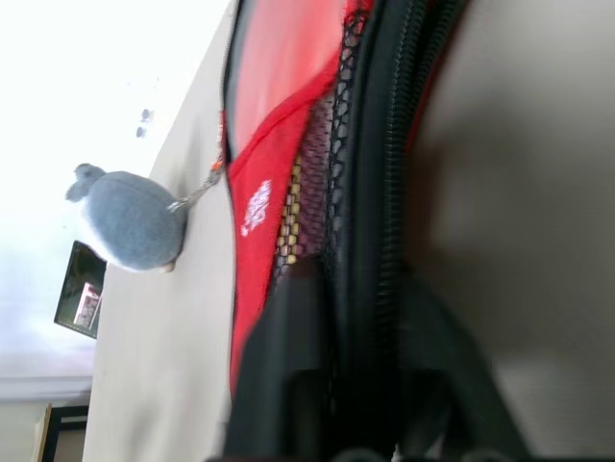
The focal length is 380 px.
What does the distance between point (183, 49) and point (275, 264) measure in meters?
0.516

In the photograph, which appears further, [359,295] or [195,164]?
[195,164]

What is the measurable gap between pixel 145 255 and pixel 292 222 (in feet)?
0.879

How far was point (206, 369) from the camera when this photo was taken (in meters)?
0.262

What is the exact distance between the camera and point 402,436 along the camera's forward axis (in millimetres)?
63

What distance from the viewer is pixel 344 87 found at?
7.6 cm

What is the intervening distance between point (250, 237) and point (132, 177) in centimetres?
24.9

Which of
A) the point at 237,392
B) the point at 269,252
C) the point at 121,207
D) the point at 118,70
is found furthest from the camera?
the point at 118,70

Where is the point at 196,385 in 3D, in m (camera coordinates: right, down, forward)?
(-0.075, 0.109, 0.269)

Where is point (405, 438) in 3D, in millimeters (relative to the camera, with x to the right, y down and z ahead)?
(17, 34, 63)

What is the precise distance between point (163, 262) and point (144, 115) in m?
0.376

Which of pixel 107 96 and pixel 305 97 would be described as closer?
pixel 305 97

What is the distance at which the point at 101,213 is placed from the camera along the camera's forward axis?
1.023ft

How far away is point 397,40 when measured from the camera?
2.92 inches

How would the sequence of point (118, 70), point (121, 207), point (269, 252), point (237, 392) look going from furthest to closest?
1. point (118, 70)
2. point (121, 207)
3. point (269, 252)
4. point (237, 392)

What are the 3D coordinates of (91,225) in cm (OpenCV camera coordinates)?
(-17.4, -0.5, 31.3)

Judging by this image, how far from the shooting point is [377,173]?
0.232ft

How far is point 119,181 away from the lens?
1.057 ft

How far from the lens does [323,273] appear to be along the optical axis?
7.5 centimetres

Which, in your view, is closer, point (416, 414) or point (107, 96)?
point (416, 414)

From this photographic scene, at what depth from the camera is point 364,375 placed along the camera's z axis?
0.066 metres
